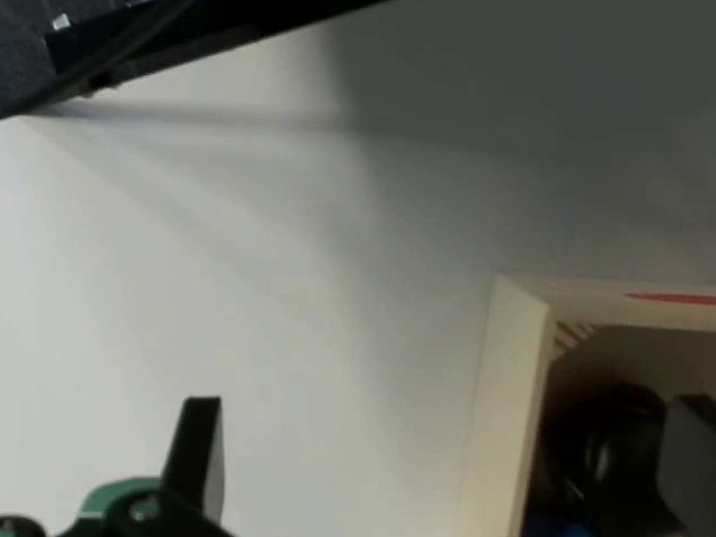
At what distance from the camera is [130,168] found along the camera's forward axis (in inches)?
11.92

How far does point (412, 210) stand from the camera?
12.43 inches

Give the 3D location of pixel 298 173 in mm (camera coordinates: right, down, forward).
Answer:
(-23, -35, 309)

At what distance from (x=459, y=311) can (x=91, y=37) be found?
1099mm

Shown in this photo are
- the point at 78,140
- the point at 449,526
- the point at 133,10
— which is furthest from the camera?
the point at 133,10

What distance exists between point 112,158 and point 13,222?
4.5 centimetres

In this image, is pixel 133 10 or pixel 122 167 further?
pixel 133 10

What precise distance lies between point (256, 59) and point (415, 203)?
79 millimetres

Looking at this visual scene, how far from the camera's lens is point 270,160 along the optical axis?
1.008 ft

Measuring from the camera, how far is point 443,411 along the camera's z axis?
13.11 inches

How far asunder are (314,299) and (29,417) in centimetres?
12.5

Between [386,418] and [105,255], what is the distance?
0.129m

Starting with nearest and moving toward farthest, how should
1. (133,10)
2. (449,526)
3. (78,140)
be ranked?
(78,140) → (449,526) → (133,10)

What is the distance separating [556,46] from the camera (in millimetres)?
310

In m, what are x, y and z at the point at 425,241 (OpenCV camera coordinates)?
(0.025, -0.010, 0.319)

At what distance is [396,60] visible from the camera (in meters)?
0.305

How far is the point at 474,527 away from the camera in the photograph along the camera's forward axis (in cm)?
32.0

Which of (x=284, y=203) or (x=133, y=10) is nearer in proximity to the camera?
(x=284, y=203)

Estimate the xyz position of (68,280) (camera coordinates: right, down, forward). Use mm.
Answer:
(-111, 4, 309)

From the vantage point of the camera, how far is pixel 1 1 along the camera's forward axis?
128.0 centimetres

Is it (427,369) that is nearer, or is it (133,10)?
(427,369)

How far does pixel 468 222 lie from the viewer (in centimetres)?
31.8

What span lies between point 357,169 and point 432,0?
6.4cm
